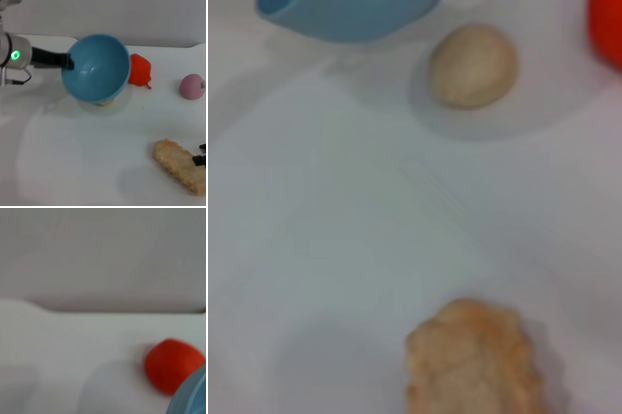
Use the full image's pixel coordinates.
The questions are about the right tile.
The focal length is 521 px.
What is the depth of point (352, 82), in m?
0.448
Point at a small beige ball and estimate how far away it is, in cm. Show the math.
Pixel: (471, 64)
Edges: (429, 66), (518, 66)
Size in the image = 518 - 429 = 89 px
Real size ≈ 6.1 cm
Distance = focal length * real size / size in the image = 521 * 6.1 / 89 = 35.7 cm
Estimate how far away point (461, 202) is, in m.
0.334
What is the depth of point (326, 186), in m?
0.390
